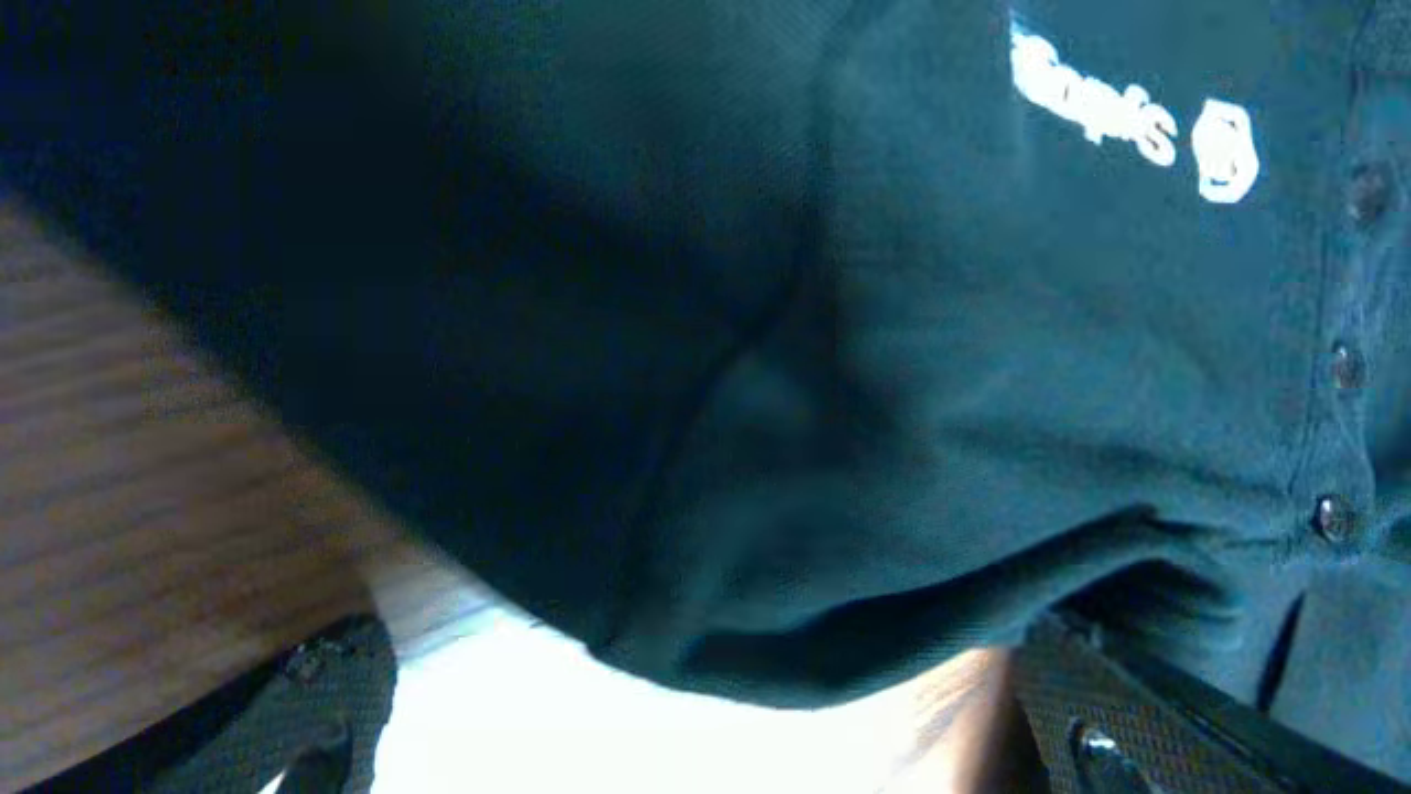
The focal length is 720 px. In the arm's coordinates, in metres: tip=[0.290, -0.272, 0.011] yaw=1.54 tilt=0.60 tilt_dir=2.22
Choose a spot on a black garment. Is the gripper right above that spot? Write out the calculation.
Black garment: pixel (830, 371)
Going straight down, the gripper lands at: (651, 606)
Gap right in the image ≈ 0.033 m
Gap up in the image ≈ 0.036 m
Image right, in the arm's axes = (cos(yaw), sin(yaw)) = (cos(1.54), sin(1.54)) = (0.031, 1.000)
Image up, in the arm's axes = (-sin(yaw), cos(yaw)) = (-1.000, 0.031)
Move = gap right × image right + gap up × image up = 0.033 × (0.031, 1.000) + 0.036 × (-1.000, 0.031) = (-0.035, 0.034) m
Target = tip + move = (0.290, -0.272) + (-0.035, 0.034) = (0.255, -0.238) m
Length of the move = √((-0.035)² + 0.034²) = 0.049 m
Lined up (within 0.02 m)? 0.049 ≥ 0.02, so no
